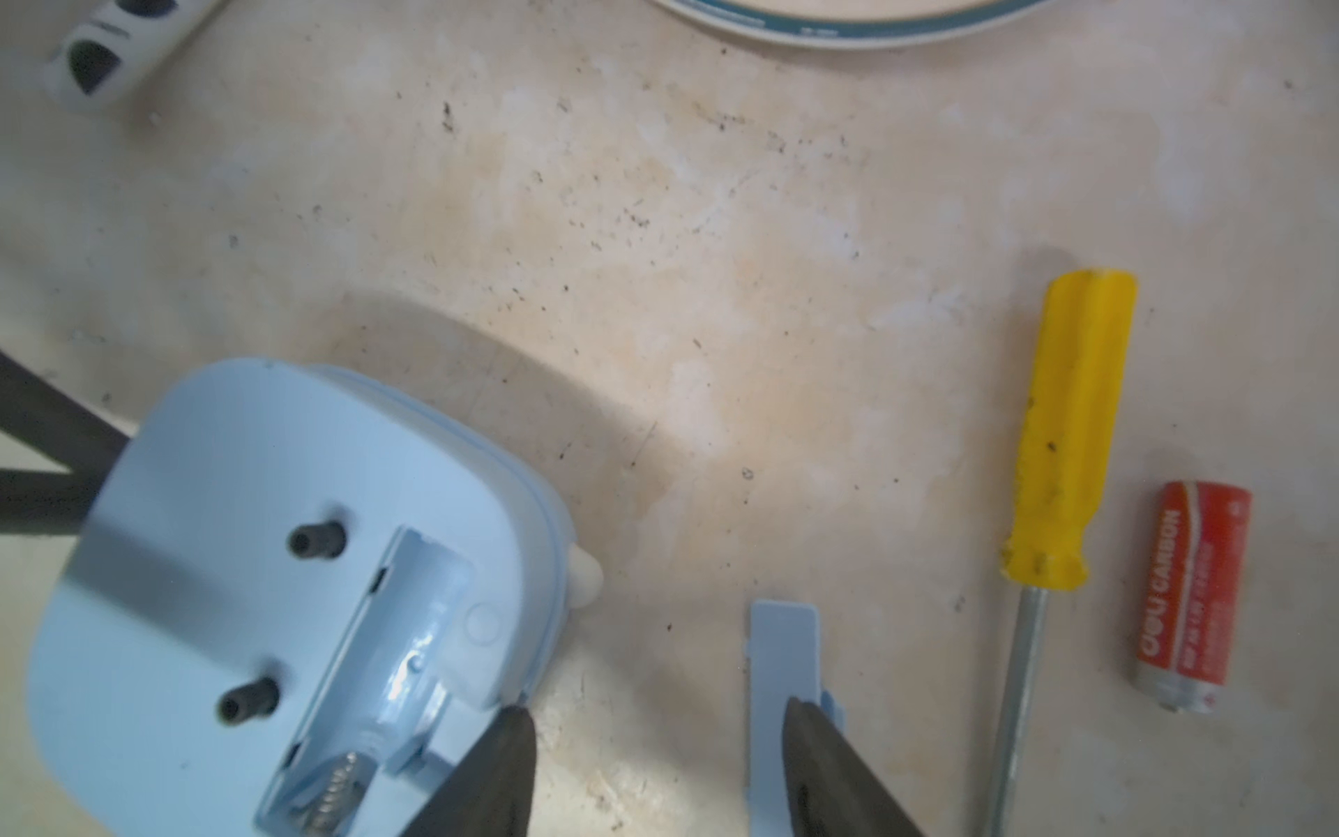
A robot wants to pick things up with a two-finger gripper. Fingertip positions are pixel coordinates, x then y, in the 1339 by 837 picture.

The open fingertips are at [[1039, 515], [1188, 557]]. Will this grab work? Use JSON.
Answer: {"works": false, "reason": "finger_hits_object"}

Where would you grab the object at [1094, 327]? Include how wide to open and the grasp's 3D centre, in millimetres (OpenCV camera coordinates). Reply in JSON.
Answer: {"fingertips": [[1018, 645], [1050, 257]], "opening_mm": 88, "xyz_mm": [90, 0, 113]}

